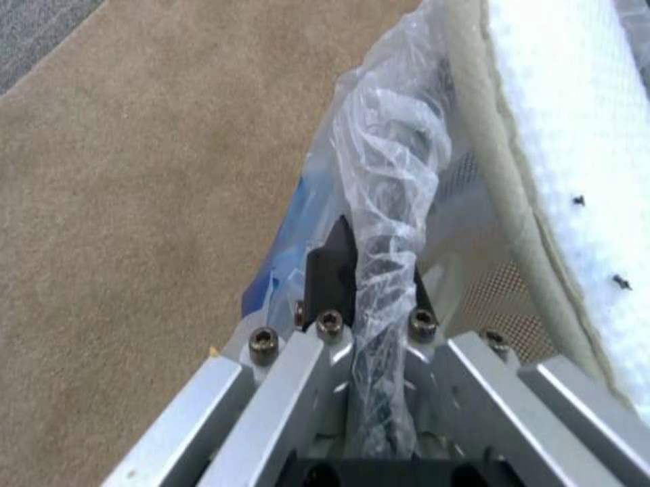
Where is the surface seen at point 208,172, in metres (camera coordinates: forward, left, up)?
(0.482, 0.168, 0.082)

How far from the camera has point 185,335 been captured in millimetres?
399

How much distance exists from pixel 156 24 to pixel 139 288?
37.7cm

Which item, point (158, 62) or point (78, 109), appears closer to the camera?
point (78, 109)

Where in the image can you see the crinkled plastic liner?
(389, 176)

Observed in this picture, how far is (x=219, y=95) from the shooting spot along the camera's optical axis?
1.765 feet

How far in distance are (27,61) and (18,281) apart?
28.5 centimetres

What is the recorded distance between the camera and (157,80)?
0.523 meters

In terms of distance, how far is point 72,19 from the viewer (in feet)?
1.780

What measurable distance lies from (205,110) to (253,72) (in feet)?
0.352

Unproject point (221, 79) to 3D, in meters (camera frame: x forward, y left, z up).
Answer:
(0.552, 0.171, 0.210)

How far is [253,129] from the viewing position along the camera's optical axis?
0.528 metres

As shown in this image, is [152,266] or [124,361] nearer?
[124,361]

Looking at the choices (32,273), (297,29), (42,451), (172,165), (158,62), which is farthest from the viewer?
(297,29)

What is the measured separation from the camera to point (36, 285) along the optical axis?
1.253ft

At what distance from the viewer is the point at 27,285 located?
380 mm

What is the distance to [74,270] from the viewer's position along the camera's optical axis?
396mm

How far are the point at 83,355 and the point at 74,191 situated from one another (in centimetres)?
17.0
